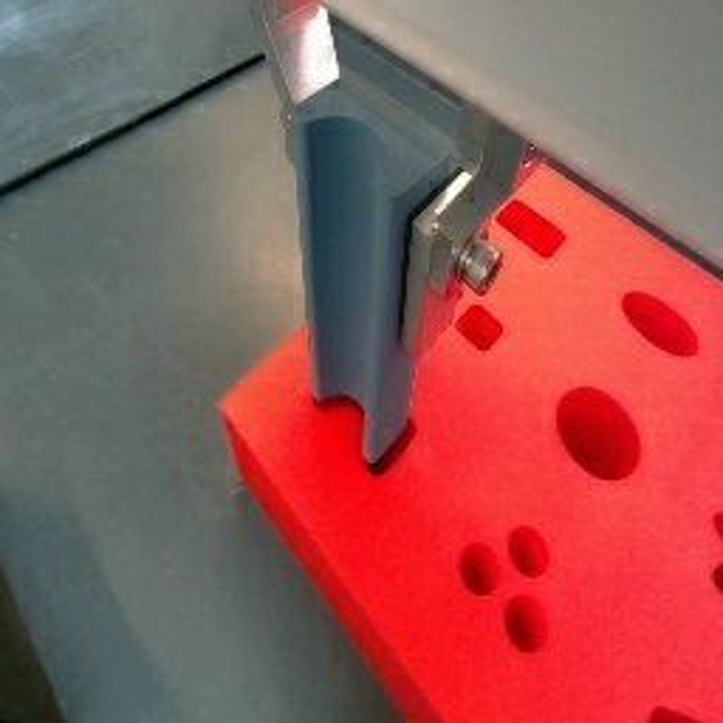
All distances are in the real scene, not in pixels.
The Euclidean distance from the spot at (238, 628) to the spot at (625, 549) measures 16.3 centimetres.
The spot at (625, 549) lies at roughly 16.8 centimetres from the camera.
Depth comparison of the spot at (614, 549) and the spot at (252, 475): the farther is the spot at (252, 475).
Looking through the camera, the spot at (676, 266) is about 24.2 centimetres away.
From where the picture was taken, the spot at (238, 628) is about 19.7 centimetres away.
